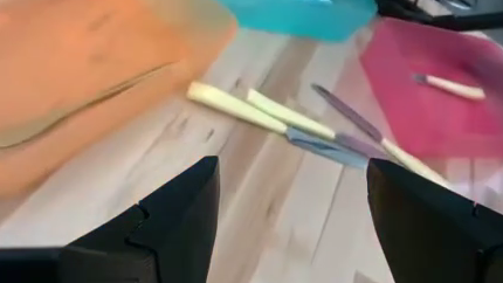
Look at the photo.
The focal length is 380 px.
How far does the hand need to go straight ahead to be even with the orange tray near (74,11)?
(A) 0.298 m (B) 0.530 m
A
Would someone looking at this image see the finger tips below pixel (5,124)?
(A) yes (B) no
A
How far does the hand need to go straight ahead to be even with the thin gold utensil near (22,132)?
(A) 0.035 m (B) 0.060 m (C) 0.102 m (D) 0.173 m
D
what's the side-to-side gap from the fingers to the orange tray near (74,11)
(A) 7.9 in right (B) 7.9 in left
B
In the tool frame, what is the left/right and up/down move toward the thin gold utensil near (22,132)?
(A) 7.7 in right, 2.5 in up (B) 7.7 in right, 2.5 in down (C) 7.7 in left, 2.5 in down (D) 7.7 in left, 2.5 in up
C
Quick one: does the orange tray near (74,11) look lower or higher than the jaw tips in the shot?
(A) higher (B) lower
A
